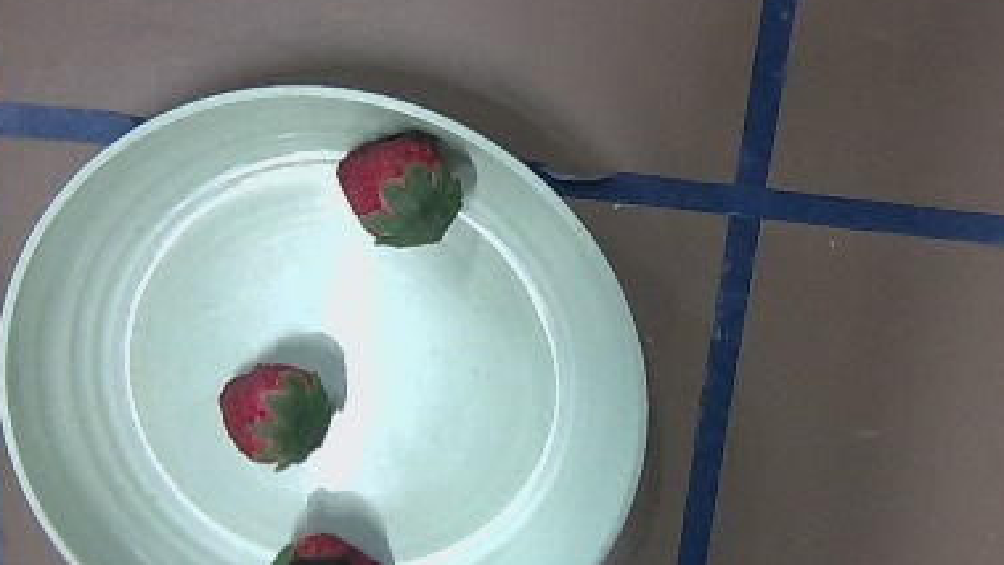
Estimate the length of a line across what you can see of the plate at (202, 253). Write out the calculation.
Physical span ≈ 19.4 cm
Edges: (2, 335), (644, 432)
Span in the image = sqrt((644 - 2)^2 + (432 - 335)^2) = 649 px
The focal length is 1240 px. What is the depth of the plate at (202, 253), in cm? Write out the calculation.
Distance from the camera = focal length * physical span / span in the image = 1240 * 19.4 / 649 = 37.1 cm
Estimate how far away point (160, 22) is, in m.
0.366
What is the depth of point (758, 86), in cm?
37.1
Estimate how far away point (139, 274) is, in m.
0.378
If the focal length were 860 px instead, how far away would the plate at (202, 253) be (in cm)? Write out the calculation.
Distance from the camera = focal length * physical span / span in the image = 860 * 19.4 / 649 = 25.7 cm
